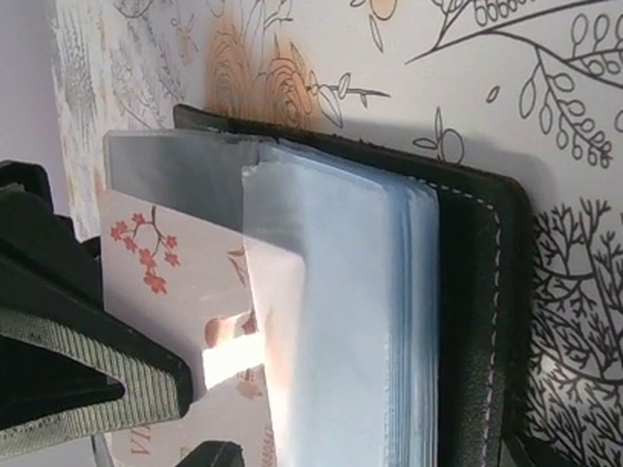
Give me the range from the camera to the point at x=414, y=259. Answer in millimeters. approximately 99 mm
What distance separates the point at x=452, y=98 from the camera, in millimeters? approximately 97 mm
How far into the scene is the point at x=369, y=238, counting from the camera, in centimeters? approximately 10.8 cm
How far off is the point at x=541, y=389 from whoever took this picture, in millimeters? approximately 88 mm
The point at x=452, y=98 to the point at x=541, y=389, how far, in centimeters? approximately 4.4 cm
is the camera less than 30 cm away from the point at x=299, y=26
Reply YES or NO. YES
